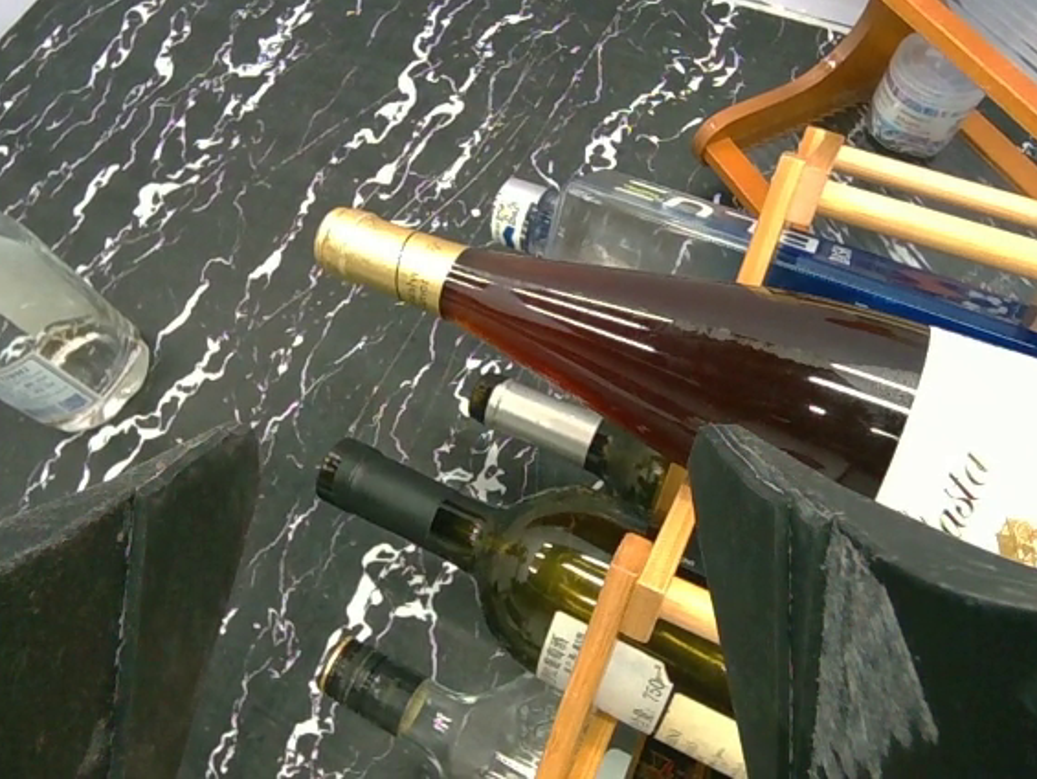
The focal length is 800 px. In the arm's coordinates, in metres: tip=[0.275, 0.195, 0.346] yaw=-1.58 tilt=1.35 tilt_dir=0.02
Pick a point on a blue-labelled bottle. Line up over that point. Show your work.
Blue-labelled bottle: at (657, 228)
Going straight down, the gripper lands at: (555, 585)
Offset right in the image: about 0.050 m
Offset up in the image: about 0.148 m
Image right, in the arm's axes = (cos(yaw), sin(yaw)) = (cos(-1.58), sin(-1.58)) = (-0.009, -1.000)
Image up, in the arm's axes = (-sin(yaw), cos(yaw)) = (1.000, -0.009)
Move = offset right * image right + offset up * image up = 0.050 * (-0.009, -1.000) + 0.148 * (1.000, -0.009) = (0.148, -0.051) m
Goal = tip + move = (0.275, 0.195) + (0.148, -0.051) = (0.423, 0.144) m
Distance to move = sqrt(0.148^2 + (-0.051)^2) = 0.157 m
Lined up already (within 0.02 m)? 0.157 >= 0.02, so no
